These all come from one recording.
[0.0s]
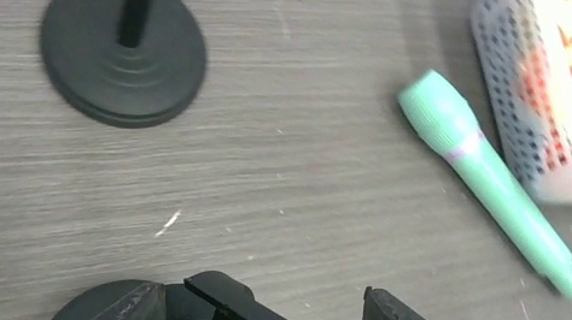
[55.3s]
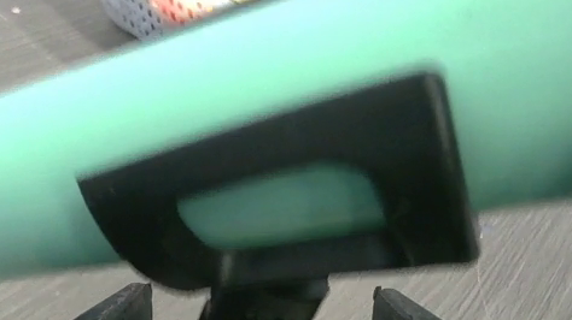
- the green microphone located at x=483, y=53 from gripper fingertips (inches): 4.2
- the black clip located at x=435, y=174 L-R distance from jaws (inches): right: 0.7
